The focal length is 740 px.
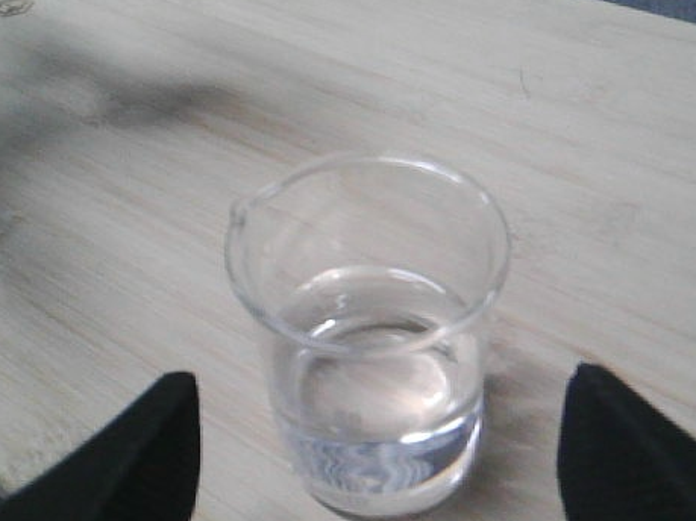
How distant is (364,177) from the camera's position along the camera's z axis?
0.506 ft

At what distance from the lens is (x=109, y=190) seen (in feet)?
0.77

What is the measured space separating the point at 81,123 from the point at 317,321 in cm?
13.8

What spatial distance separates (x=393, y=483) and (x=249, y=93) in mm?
164

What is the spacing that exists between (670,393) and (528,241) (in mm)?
56

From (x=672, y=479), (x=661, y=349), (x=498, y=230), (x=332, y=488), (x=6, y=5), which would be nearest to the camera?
(x=672, y=479)

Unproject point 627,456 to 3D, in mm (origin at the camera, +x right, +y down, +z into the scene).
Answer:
(34, 24, 91)

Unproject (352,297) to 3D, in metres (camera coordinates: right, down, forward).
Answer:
(0.001, 0.009, 0.174)

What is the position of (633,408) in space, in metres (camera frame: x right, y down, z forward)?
(0.038, 0.020, 0.099)

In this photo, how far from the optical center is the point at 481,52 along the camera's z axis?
27.9 cm

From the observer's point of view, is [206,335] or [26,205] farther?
[26,205]

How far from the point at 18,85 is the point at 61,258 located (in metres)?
0.09

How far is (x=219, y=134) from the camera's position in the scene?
0.25 m

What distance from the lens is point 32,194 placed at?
0.776 feet

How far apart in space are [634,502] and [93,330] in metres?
0.15

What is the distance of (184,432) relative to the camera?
0.11 metres

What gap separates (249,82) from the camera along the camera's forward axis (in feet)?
0.90

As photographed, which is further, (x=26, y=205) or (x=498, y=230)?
(x=26, y=205)

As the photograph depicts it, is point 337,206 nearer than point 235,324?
Yes

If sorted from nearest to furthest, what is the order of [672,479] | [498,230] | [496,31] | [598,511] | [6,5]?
[672,479] → [598,511] → [498,230] → [496,31] → [6,5]

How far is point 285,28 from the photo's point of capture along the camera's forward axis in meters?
0.30

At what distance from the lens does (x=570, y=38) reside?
283 mm

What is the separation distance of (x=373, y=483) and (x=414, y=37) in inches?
7.65
